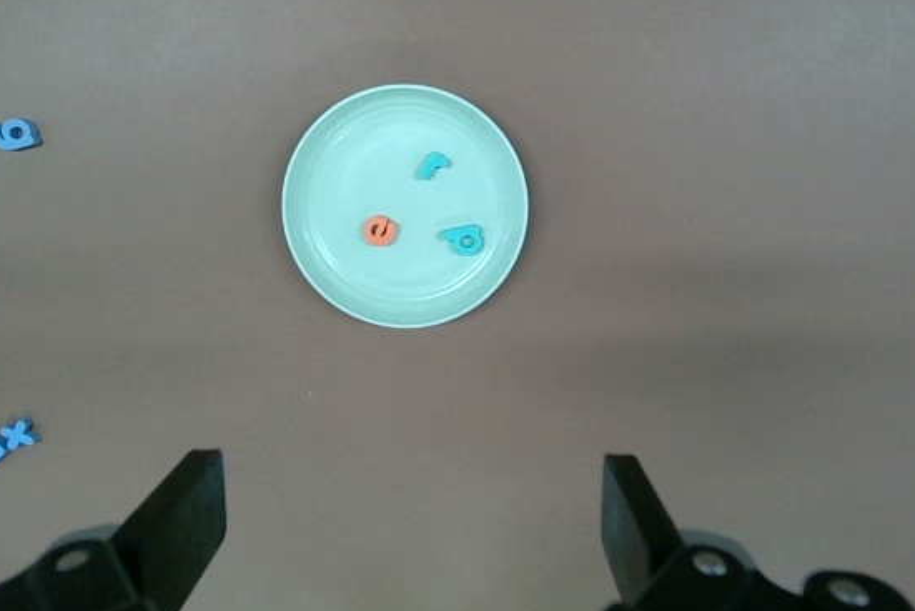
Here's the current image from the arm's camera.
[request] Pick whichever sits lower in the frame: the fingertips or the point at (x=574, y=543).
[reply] The point at (x=574, y=543) is lower in the frame.
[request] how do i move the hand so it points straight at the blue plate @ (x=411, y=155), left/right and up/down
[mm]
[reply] 27 millimeters to the left and 81 millimeters up to line up with the blue plate @ (x=411, y=155).
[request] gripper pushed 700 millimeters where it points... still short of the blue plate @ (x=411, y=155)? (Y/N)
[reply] N
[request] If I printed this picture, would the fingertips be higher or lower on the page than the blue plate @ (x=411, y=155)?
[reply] The fingertips are lower in the picture.
